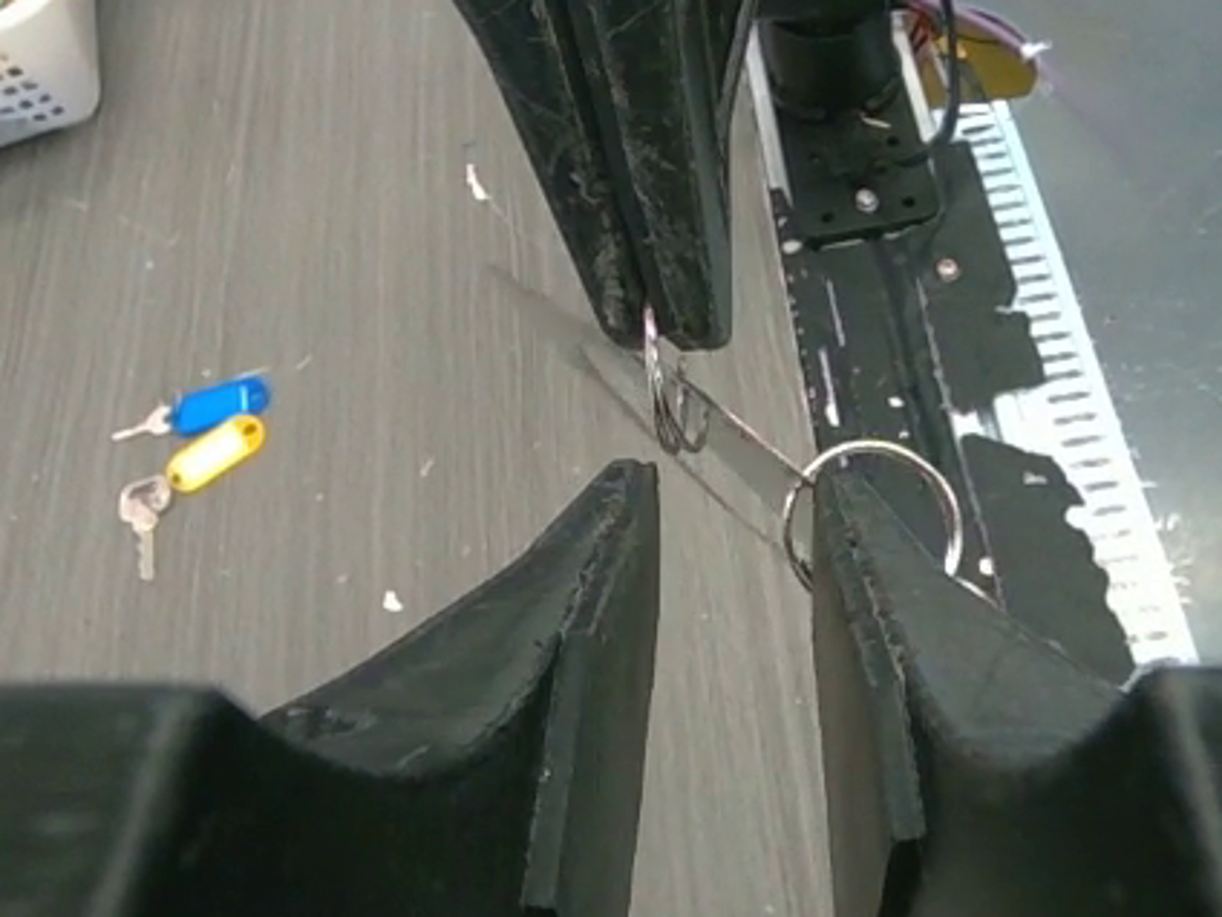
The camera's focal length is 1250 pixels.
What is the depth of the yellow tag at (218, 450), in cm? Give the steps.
Actual span ≈ 4.9 cm
Edge pixels: (168, 483), (260, 423)
Span in the image = sqrt((260 - 168)^2 + (483 - 423)^2) = 110 px
Depth = focal length * actual span / span in the image = 1250 * 4.9 / 110 = 55.7 cm
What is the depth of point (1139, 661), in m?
0.48
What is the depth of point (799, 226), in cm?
60.9
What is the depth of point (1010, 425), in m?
0.54
